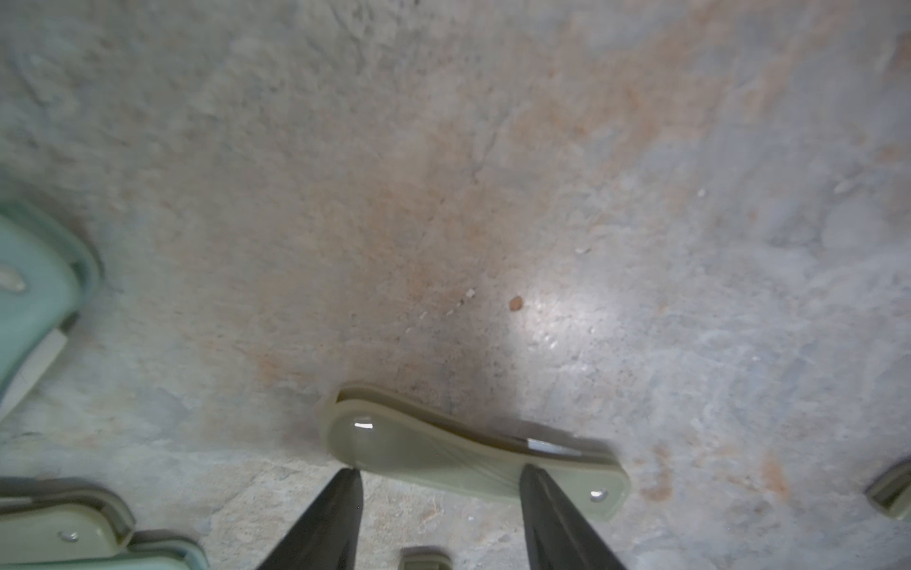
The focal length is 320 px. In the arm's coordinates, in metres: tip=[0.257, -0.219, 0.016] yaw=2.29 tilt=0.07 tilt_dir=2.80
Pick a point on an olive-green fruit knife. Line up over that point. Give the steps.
Olive-green fruit knife: at (443, 449)
Spot straight below the gripper: (444, 478)
Gap right in the picture ≈ 0.000 m
Gap up in the picture ≈ 0.012 m
Picture right, in the arm's axes = (cos(yaw), sin(yaw)) = (cos(2.29), sin(2.29)) = (-0.659, 0.752)
Picture up, in the arm's axes = (-sin(yaw), cos(yaw)) = (-0.752, -0.659)
Move = gap right · picture right + gap up · picture up = 0.000 · (-0.659, 0.752) + 0.012 · (-0.752, -0.659) = (-0.009, -0.008) m
New position = tip + move = (0.257, -0.219) + (-0.009, -0.008) = (0.248, -0.227) m
Distance to move = √((-0.009)² + (-0.008)²) = 0.012 m
Lined up before the move (within 0.02 m)? 0.012 < 0.02, so yes
